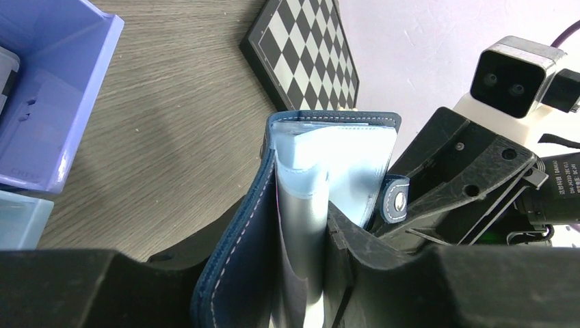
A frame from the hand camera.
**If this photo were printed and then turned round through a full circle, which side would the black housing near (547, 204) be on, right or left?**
right

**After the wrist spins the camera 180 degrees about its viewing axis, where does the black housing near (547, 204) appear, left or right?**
left

